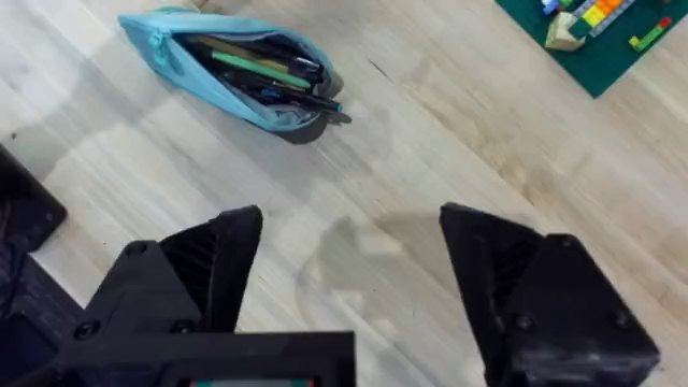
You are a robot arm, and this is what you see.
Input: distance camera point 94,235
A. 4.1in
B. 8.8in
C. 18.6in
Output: C.
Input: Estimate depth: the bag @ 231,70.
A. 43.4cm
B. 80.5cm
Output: A.
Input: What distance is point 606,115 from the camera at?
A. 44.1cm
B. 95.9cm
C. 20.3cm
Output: A.
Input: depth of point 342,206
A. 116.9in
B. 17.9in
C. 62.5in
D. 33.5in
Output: B.
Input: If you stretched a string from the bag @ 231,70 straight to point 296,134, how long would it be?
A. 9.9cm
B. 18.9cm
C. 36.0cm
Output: A.
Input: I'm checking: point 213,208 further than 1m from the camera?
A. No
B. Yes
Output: A.
